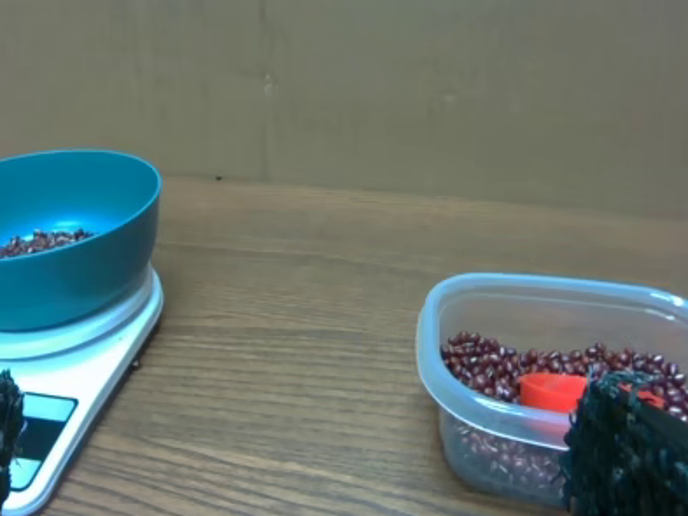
Question: How much further along its pointing direction must the tool tip go to reach the level of the bowl at <58, 191>? A rough figure will do.
Answer: 0.34 metres

Question: Left/right offset of the bowl at <58, 191> with respect to the end effector? A rough figure will do.
Answer: Left by 0.20 metres

Question: Does the white scale at <67, 361> appear on the left or right relative to the tool tip?
Answer: Left

Question: Along the tool's pointing axis, how far past the tip is the white scale at <67, 361>? A rough figure will do.
Answer: 0.20 metres

